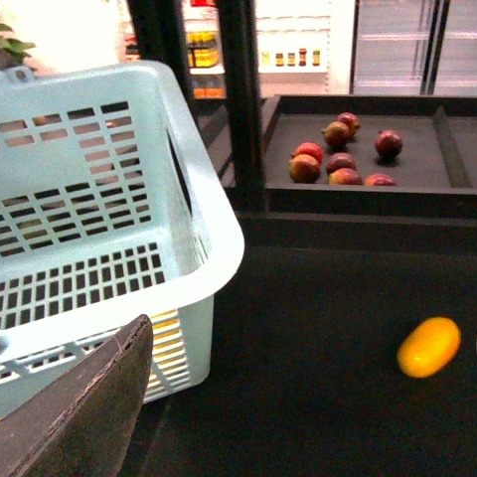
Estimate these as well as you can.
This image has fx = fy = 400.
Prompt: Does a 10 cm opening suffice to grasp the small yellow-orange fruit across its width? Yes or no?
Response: Yes.

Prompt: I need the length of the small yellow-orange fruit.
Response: About 10.7 cm.

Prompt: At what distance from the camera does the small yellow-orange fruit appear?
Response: About 53.3 cm.

